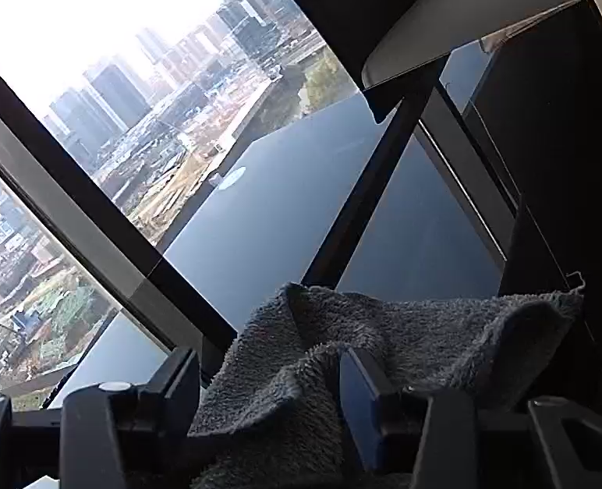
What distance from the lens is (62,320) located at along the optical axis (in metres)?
1.25

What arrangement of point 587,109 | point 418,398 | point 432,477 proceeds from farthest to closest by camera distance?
point 587,109 → point 418,398 → point 432,477

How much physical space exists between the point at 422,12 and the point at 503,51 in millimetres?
509

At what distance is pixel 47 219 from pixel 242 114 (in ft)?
2.52

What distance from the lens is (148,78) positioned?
1536 millimetres

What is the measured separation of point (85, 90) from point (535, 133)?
1.29 metres

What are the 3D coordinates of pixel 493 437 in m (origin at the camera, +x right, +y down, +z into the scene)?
(0.030, 0.030, 0.082)

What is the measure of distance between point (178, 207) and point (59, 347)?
48.8cm

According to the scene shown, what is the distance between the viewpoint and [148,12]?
1587 millimetres

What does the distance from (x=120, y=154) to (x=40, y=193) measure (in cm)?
31.2

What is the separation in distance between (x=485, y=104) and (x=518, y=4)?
411mm

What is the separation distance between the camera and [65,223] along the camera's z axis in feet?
3.90

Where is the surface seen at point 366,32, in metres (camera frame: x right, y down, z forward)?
(0.111, -0.354, 0.923)

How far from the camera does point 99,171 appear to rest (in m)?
1.35

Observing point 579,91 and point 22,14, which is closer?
point 579,91

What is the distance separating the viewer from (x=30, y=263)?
121.8cm

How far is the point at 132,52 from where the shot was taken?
1517 mm

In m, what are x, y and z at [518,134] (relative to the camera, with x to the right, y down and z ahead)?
(0.139, -0.069, 0.348)

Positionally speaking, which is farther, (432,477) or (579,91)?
(579,91)

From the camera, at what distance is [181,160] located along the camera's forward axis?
155.3 cm

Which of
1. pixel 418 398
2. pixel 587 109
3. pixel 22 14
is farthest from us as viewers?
pixel 22 14

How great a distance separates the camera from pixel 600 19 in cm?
38.5
